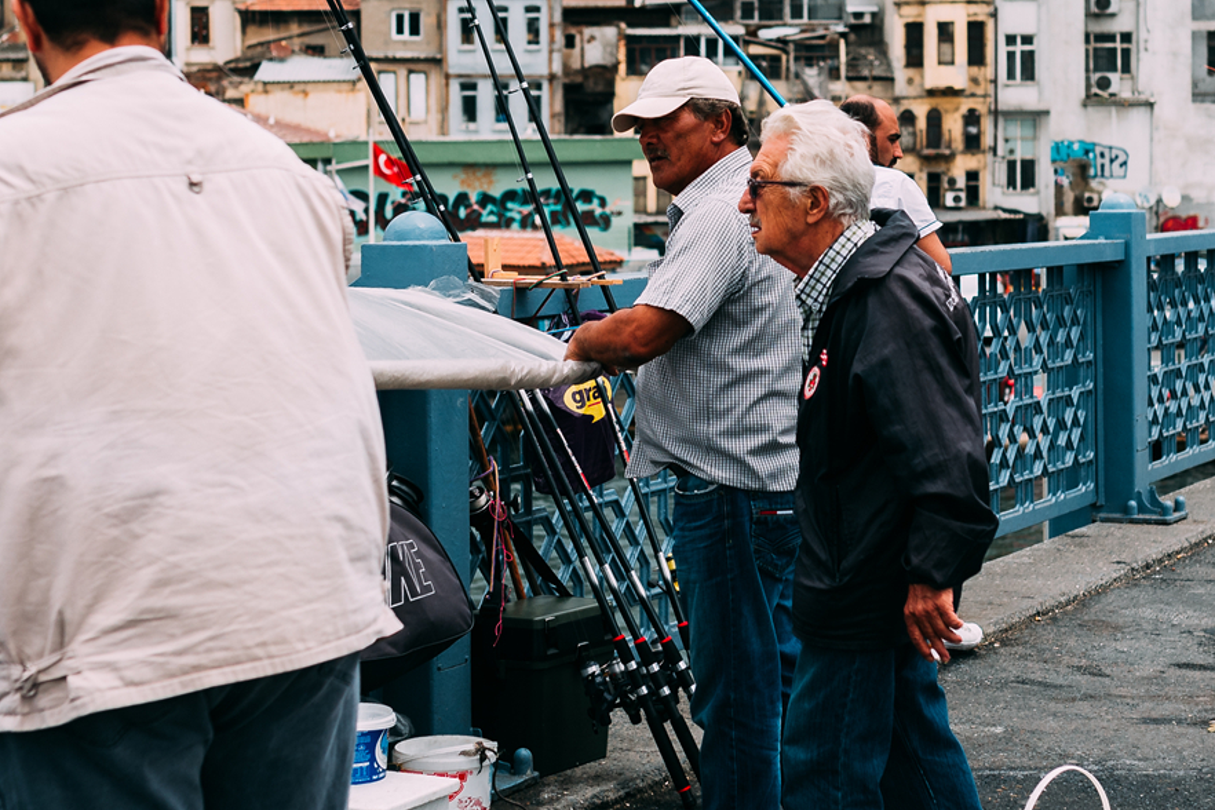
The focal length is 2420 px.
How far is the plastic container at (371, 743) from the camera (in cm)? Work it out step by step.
Edge pixels: (378, 702), (367, 784)
Real size ≈ 19.3 cm
Apparent size = √((378 − 367)² + (784 − 702)²) = 83 px
Depth = focal length × real size / apparent size = 2420 × 19.3 / 83 = 562.7 cm
